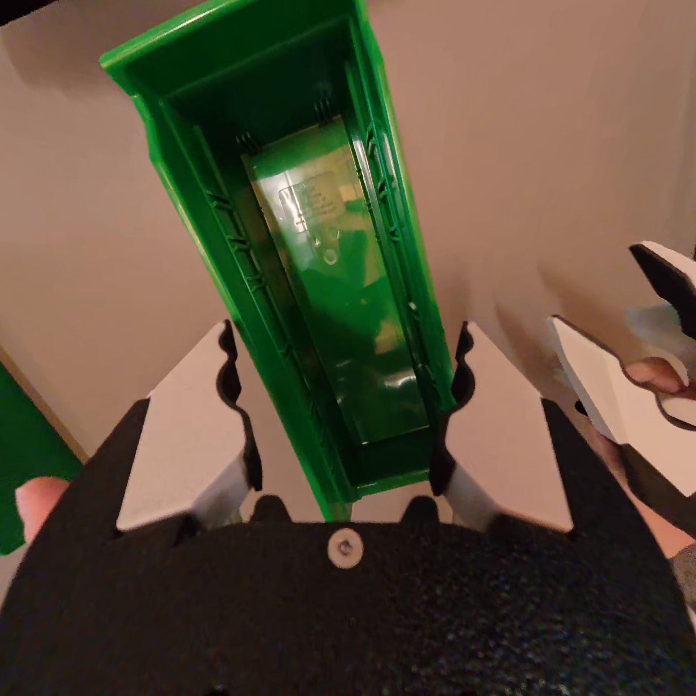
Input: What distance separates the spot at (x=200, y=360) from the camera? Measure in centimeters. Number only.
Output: 10.1
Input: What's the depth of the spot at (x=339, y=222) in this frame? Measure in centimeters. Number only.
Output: 21.1
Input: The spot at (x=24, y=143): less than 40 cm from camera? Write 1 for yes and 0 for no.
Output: 1
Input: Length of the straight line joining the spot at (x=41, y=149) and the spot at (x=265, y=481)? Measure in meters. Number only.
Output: 0.373
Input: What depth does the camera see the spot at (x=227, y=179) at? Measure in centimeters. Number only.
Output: 17.5
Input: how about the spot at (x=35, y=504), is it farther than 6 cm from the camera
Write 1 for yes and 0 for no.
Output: 1
